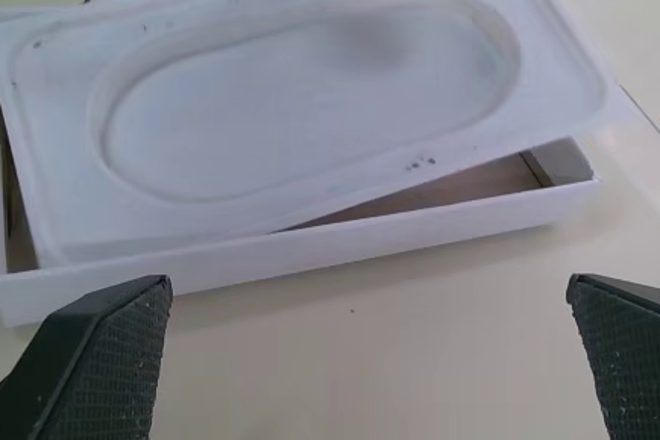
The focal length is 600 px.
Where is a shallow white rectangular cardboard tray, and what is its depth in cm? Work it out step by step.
Location: (257, 102)
Edge pixels: (13, 152), (579, 34)
Size in the image = sqrt((579 - 13)^2 + (152 - 34)^2) = 578 px
True size ≈ 18.0 cm
Distance = focal length * true size / size in the image = 600 * 18.0 / 578 = 18.7 cm
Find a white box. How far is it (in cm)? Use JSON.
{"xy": [408, 220], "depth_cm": 17.2}
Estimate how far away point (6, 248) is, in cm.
16.8
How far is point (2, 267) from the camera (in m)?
0.159
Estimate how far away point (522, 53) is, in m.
0.193
